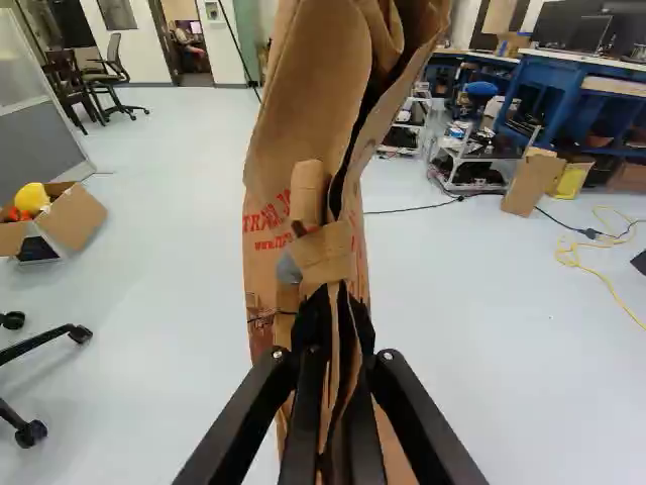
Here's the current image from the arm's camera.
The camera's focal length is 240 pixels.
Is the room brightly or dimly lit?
The room is brightly and fairly evenly lit.
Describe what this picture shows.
A black gripper holds a tall, bent piece of brown cardboard or paper with red printing in a room with a pale floor, office chairs, blue workbenches, boxes and cables.
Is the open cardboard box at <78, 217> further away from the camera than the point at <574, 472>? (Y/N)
Y
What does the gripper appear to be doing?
Holding up a piece of brown cardboard or paper
